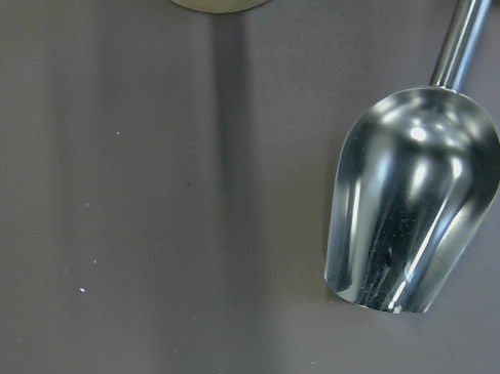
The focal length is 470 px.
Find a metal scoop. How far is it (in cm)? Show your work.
Pixel: (420, 171)
Endpoints: (356, 122), (497, 185)
Apparent size = sqrt((497 - 356)^2 + (185 - 122)^2) = 154 px
True size: about 9.3 cm
Depth = focal length * true size / apparent size = 470 * 9.3 / 154 = 28.4 cm
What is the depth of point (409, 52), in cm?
32.9
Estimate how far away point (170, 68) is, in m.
0.345
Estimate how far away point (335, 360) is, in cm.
33.7
